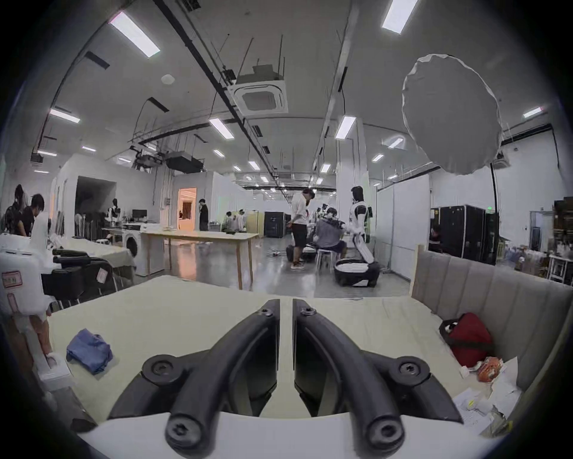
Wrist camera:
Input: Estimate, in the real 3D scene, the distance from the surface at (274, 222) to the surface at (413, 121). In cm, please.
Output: 732.0 centimetres
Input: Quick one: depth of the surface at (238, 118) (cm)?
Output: 372.6 centimetres
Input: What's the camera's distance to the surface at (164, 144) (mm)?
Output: 5564 millimetres
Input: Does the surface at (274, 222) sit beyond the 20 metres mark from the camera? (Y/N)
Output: N
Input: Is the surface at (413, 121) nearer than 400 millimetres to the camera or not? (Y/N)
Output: N
